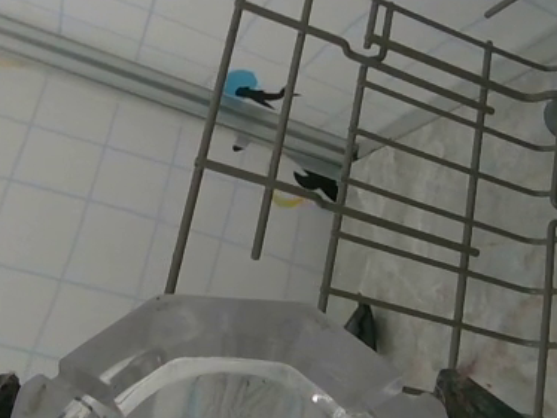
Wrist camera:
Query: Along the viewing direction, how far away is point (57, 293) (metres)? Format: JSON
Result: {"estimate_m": 0.616}
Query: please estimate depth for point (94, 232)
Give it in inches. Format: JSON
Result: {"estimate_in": 25.3}
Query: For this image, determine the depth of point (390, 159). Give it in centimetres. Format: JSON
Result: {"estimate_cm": 62.7}
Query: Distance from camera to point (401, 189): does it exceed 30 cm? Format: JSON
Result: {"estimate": true}
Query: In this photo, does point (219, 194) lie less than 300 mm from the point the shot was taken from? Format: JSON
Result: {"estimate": false}
